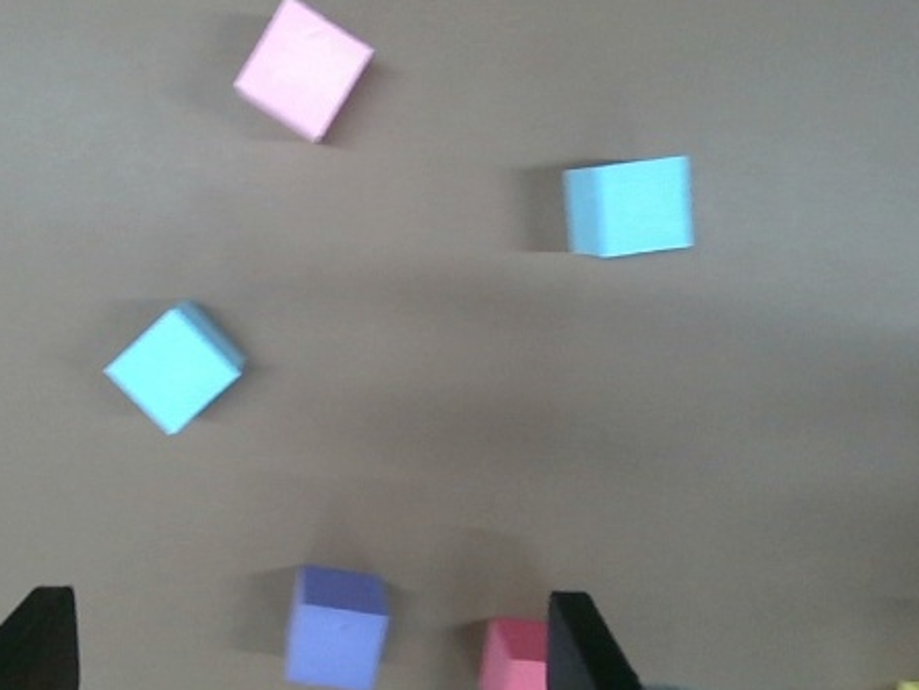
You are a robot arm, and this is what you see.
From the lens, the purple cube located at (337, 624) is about 55.4 centimetres away.
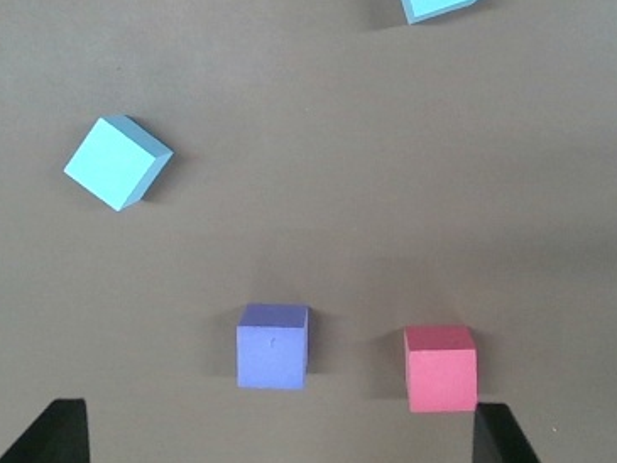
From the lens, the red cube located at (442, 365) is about 58.5 centimetres away.
